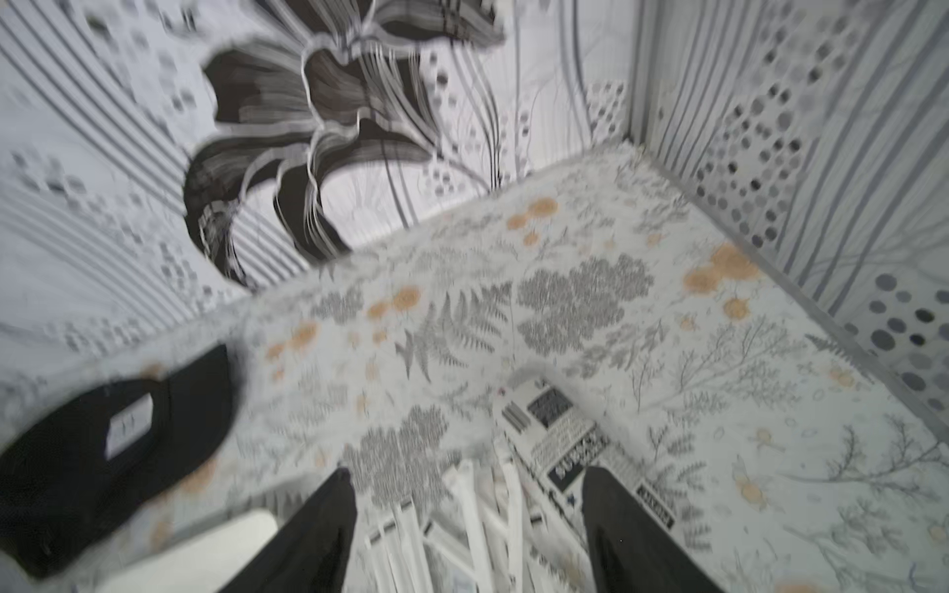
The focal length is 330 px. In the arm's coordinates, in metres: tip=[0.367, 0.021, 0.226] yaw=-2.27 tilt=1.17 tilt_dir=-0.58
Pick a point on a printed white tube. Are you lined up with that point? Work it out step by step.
Printed white tube: at (560, 437)
Going straight down, the gripper lands at: (547, 551)
Error right in the picture ≈ 0.022 m
Error up in the picture ≈ 0.066 m
Picture right, in the arm's axes = (cos(yaw), sin(yaw)) = (cos(-2.27), sin(-2.27)) = (-0.644, -0.765)
Picture up, in the arm's axes = (-sin(yaw), cos(yaw)) = (0.765, -0.644)
Move = error right × picture right + error up × picture up = 0.022 × (-0.644, -0.765) + 0.066 × (0.765, -0.644) = (0.036, -0.059) m
Goal = tip + move = (0.367, 0.021) + (0.036, -0.059) = (0.403, -0.038) m
Length of the move = √(0.036² + (-0.059)²) = 0.069 m
Lined up (within 0.02 m)? 0.069 ≥ 0.02, so no
